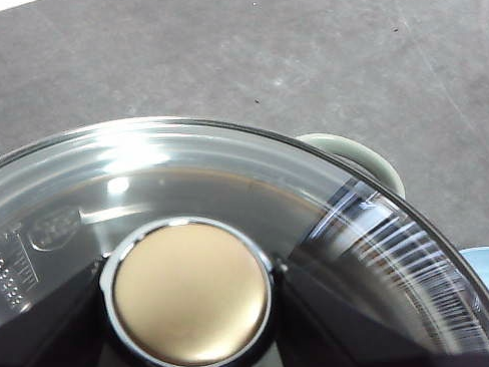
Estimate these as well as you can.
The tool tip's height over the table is 183 mm.
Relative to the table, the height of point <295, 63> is 0 mm.
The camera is 303 mm above the table.
